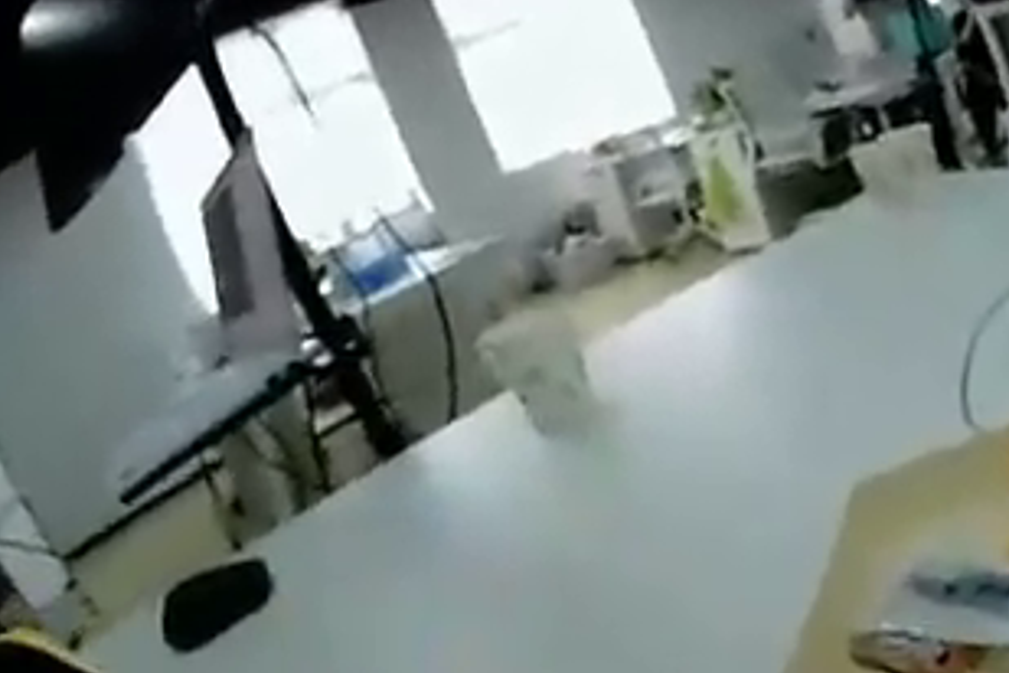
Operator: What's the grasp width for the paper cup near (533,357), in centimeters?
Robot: around 6.5 centimeters
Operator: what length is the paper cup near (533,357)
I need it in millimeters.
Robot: around 94 millimeters
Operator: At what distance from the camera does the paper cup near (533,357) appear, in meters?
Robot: around 0.526 meters
